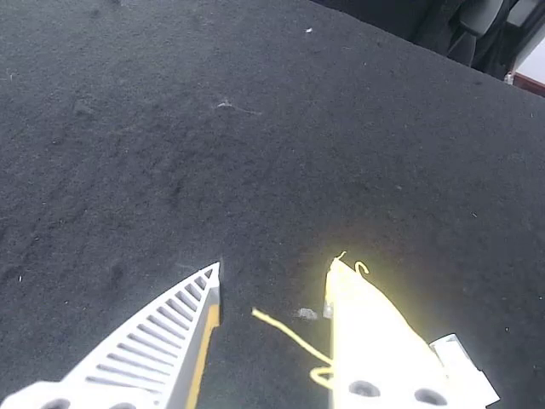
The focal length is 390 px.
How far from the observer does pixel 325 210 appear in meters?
0.303

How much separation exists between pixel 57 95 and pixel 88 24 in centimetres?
10.1

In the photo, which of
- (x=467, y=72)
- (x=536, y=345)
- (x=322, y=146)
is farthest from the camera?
(x=467, y=72)

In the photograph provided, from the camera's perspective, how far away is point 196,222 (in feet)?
0.918

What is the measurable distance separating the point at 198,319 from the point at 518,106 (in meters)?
0.442

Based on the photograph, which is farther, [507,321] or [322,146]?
[322,146]

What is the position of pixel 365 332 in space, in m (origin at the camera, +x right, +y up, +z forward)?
(0.025, -0.032, 0.095)

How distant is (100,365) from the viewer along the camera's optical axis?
8.2 centimetres

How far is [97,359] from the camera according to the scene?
0.083 m

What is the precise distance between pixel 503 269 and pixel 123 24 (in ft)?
1.334

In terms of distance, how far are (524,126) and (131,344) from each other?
1.442ft

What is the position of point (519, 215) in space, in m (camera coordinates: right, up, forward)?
(0.219, -0.013, 0.330)

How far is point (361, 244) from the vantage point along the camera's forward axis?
28.9 centimetres

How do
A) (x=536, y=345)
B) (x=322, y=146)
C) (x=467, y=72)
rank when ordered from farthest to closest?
(x=467, y=72)
(x=322, y=146)
(x=536, y=345)

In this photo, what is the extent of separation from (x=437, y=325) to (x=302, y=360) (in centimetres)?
9.8

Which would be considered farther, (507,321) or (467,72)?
(467,72)

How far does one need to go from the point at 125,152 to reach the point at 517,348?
316mm

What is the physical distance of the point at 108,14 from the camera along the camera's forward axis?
39.5 cm

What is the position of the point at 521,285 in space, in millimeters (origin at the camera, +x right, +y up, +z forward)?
(195, -65, 291)

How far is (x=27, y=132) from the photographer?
0.987 feet

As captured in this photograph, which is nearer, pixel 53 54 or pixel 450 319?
pixel 450 319

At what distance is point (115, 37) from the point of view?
377 mm

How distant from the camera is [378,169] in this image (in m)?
0.334
